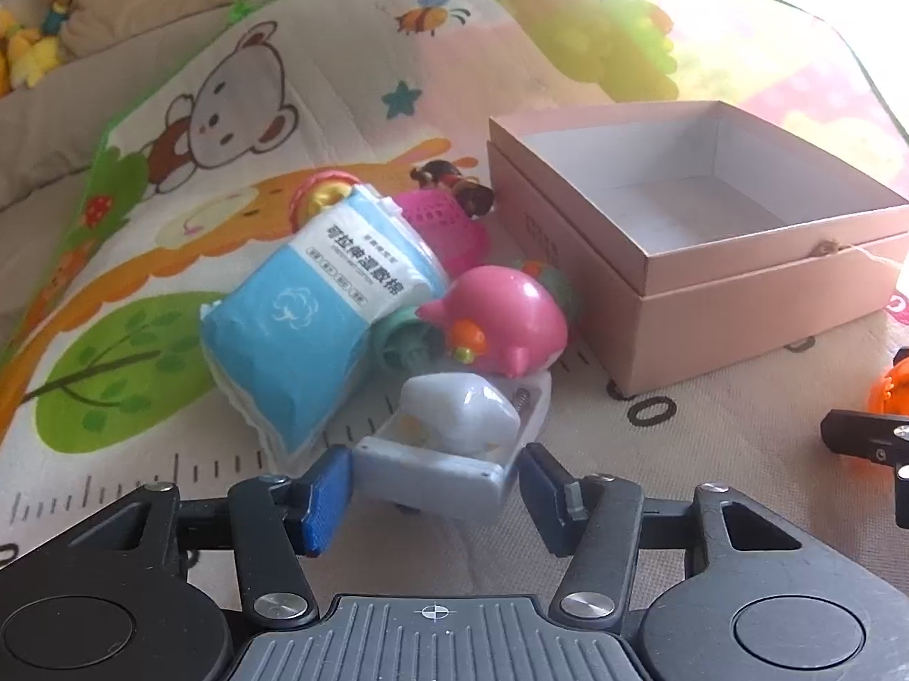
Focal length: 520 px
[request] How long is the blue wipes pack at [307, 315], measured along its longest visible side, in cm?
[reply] It measures roughly 11.1 centimeters.
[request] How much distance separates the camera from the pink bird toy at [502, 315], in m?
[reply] That's 0.183 meters.
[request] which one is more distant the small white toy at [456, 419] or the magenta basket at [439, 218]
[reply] Farther: the magenta basket
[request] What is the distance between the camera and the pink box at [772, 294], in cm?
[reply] Roughly 19.0 centimeters.
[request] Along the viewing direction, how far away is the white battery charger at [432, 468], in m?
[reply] 0.135 meters.
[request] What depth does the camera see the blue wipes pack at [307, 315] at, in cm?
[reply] The depth is 20.3 centimeters.
